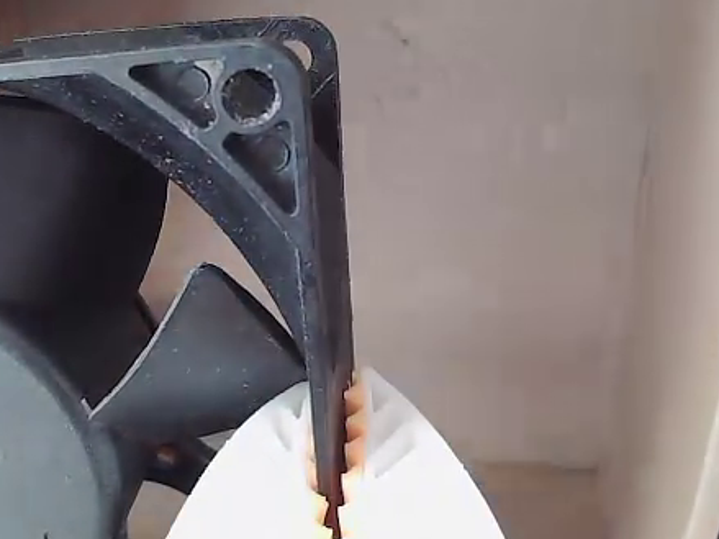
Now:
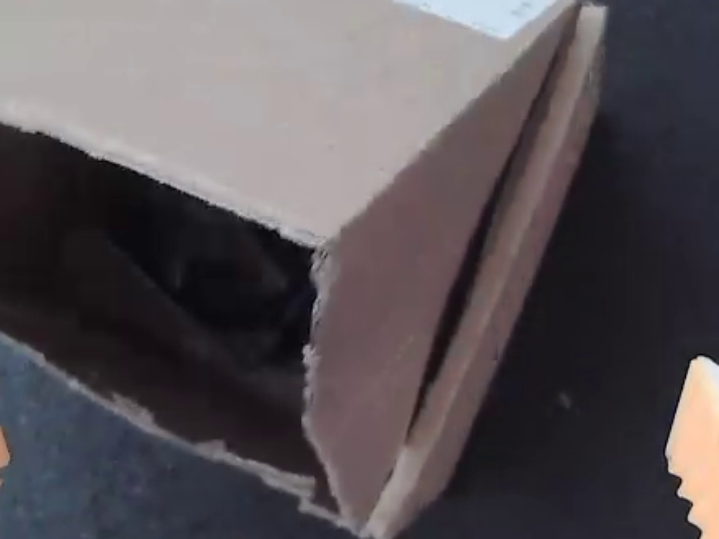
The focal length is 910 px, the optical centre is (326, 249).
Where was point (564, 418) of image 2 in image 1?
out of view
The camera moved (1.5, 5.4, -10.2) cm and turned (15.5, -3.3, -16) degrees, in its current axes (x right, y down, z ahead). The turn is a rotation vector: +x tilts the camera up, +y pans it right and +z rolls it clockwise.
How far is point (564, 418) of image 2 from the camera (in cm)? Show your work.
In image 1: out of view, so can't triangulate
Depth: about 27.8 cm
